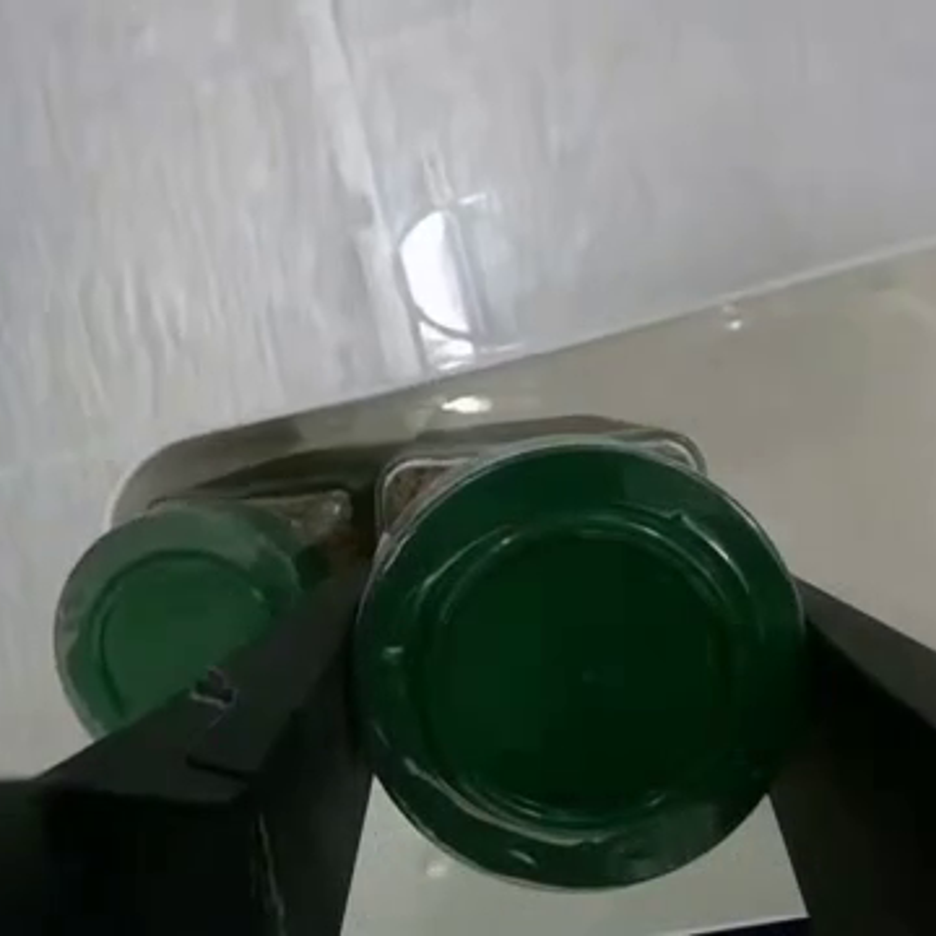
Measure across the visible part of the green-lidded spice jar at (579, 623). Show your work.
Real span ≈ 4.4 cm
Edge pixels: (579, 435), (579, 887)
Span in the image = 887 - 435 = 452 px
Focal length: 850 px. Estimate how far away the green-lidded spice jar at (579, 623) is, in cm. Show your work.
Depth = focal length × real span / span in the image = 850 × 4.4 / 452 = 8.3 cm
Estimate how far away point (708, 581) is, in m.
0.080
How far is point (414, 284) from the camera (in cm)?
22.7
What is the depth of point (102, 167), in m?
0.231
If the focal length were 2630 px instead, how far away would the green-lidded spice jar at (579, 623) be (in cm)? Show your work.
Depth = focal length × real span / span in the image = 2630 × 4.4 / 452 = 25.6 cm
